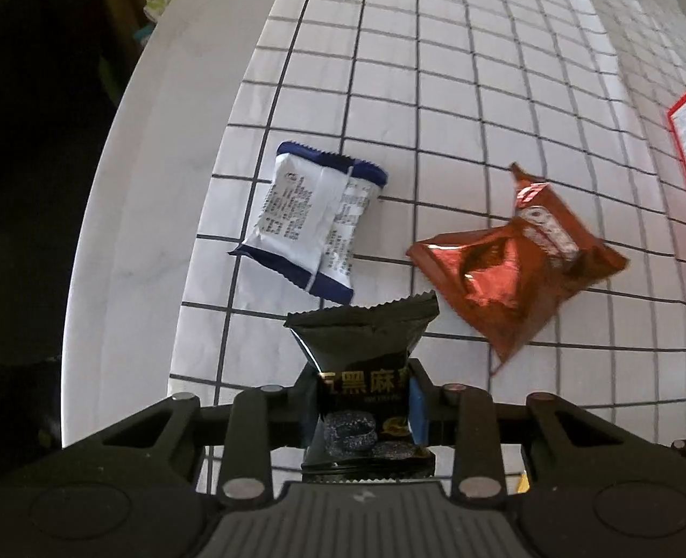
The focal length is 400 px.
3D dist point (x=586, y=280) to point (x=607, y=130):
18.2 cm.
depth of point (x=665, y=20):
39.0 cm.
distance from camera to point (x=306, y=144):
23.3 cm.
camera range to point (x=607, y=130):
27.2 cm.
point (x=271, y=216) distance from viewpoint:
19.8 cm.
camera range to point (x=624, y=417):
20.3 cm.
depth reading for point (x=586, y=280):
18.6 cm.
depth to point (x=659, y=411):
20.5 cm.
